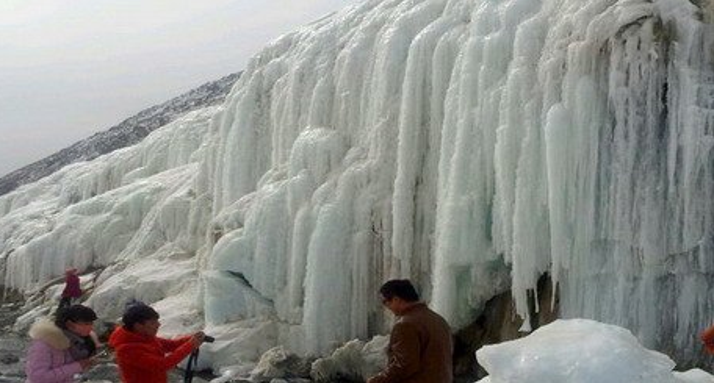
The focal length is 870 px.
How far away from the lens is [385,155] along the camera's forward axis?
47.5 feet

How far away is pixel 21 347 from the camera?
57.0ft

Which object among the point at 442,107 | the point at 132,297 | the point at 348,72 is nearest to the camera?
the point at 442,107

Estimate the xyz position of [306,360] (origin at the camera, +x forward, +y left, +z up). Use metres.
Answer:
(14.27, 0.84, -2.78)

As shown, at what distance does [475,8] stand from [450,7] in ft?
2.76

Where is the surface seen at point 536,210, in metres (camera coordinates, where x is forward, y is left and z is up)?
(11.45, -2.37, -0.25)

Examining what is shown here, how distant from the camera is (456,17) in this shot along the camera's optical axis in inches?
559

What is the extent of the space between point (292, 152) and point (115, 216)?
1015cm

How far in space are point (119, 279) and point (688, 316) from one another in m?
13.8

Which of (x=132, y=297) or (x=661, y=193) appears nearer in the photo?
(x=661, y=193)

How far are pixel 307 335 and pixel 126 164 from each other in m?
17.2

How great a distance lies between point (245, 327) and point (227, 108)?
6315 millimetres

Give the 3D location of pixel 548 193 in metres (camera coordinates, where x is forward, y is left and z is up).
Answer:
(11.08, -2.46, -0.02)

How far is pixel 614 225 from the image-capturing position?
10775mm

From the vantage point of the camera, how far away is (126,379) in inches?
227

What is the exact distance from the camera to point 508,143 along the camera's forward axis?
11.7m

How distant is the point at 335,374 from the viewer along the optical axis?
44.8 feet

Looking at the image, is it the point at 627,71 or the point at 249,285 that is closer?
the point at 627,71

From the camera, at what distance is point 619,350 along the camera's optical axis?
283 inches

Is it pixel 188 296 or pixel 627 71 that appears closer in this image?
pixel 627 71

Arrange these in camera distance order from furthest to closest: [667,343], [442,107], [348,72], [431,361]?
[348,72] > [442,107] > [667,343] > [431,361]

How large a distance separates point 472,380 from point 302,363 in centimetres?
299

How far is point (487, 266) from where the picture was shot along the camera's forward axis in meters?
12.5
